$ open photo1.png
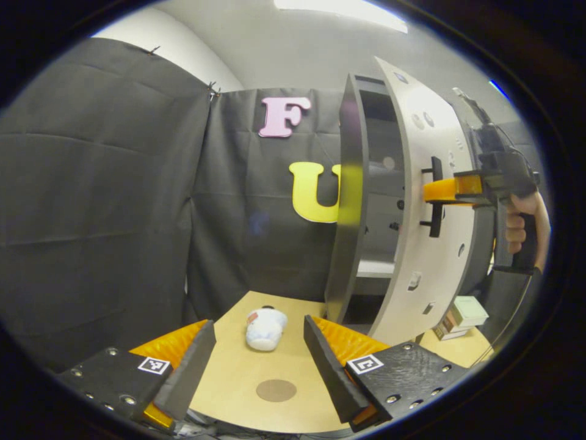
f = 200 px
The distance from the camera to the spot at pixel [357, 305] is 0.634 meters.
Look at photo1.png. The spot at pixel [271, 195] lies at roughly 0.947 meters from the camera.
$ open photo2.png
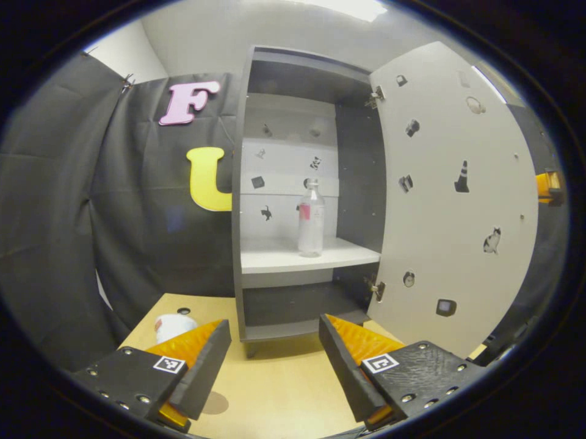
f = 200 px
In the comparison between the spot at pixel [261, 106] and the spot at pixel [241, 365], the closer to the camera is the spot at pixel [241, 365].
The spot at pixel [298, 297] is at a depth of 0.608 meters.
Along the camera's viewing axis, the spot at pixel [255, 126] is 0.623 meters out.
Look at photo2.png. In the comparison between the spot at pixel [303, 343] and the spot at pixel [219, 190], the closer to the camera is the spot at pixel [303, 343].
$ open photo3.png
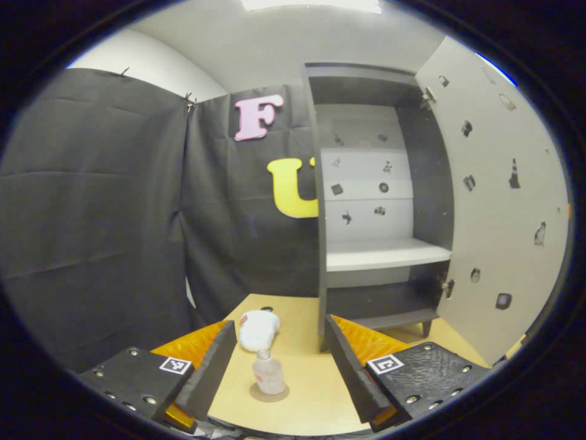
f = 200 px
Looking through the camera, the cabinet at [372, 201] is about 0.696 meters away.
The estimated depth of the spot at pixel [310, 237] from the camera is 0.906 meters.
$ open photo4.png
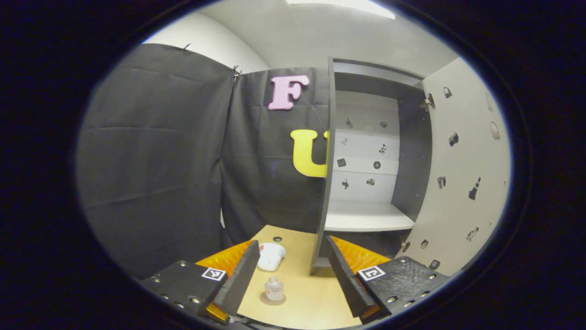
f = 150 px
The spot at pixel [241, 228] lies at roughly 1.019 meters from the camera.
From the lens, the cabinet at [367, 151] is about 0.649 meters away.
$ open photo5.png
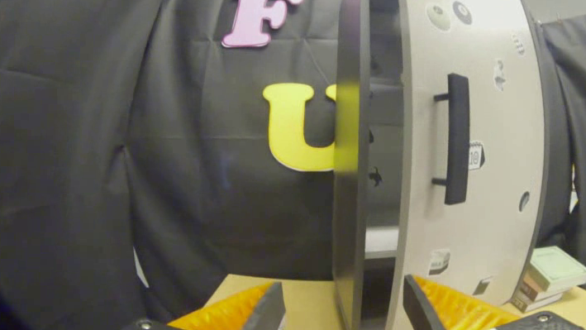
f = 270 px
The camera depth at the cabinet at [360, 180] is 0.371 meters.
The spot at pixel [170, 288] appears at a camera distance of 0.895 meters.
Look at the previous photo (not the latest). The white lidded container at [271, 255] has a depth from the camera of 0.547 meters.
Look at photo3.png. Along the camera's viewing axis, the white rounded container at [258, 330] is 0.508 meters out.
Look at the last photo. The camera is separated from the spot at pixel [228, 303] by 0.124 meters.
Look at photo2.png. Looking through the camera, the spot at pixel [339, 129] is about 0.677 meters away.
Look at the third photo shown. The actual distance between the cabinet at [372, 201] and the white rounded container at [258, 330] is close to 0.644 meters.
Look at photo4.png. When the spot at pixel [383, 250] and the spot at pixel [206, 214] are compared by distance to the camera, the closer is the spot at pixel [383, 250].
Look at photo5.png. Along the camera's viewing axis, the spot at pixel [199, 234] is 0.887 meters out.
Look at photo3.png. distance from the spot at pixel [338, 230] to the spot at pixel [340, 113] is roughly 0.539 meters
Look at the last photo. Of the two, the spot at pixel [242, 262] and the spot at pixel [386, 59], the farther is the spot at pixel [242, 262].
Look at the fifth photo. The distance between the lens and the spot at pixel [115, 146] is 0.774 meters.
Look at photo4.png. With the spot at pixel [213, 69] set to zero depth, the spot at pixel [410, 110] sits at -0.323 meters.
